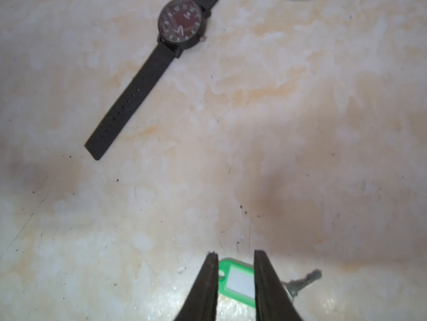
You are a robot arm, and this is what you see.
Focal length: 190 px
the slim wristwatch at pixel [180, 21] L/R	left
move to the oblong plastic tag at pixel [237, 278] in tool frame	right 2 millimeters, then down 44 millimeters, then forward 23 millimeters
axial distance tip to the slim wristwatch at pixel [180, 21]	126 millimeters
